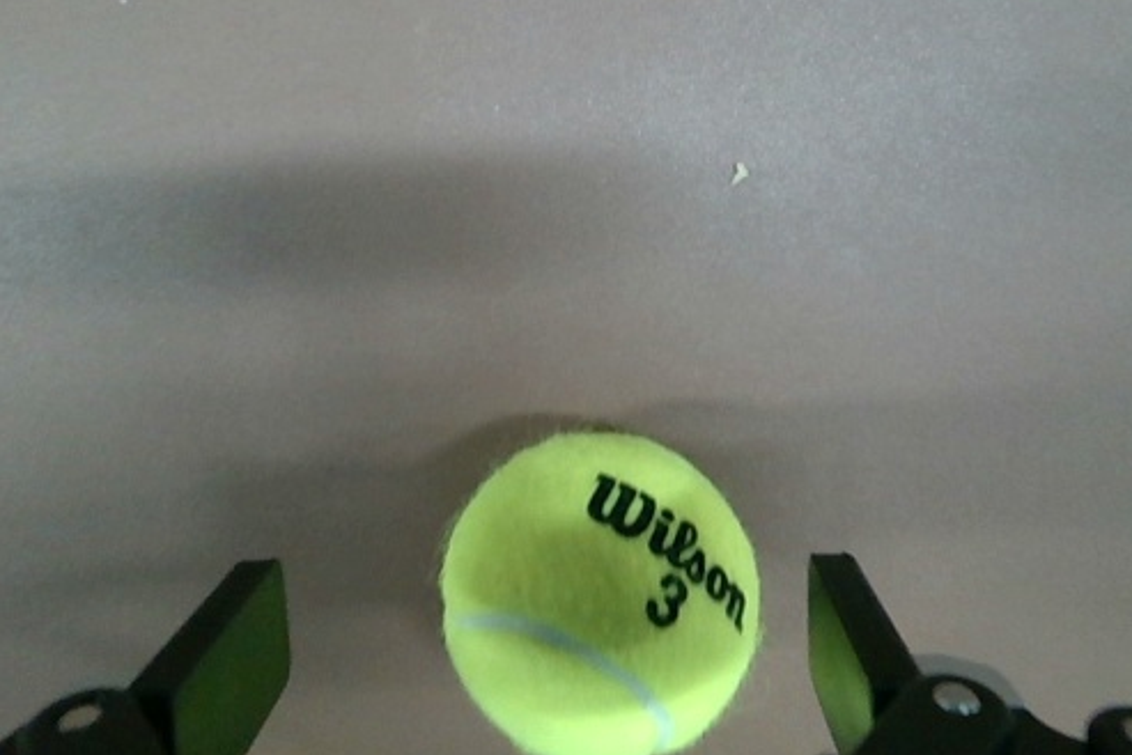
Prompt: How much jaw opening does the tennis ball require?
1: 32 mm
2: 16 mm
3: 8 mm
4: 64 mm
Response: 4

Prompt: depth from camera for the tennis ball
1: 166 mm
2: 255 mm
Response: 1

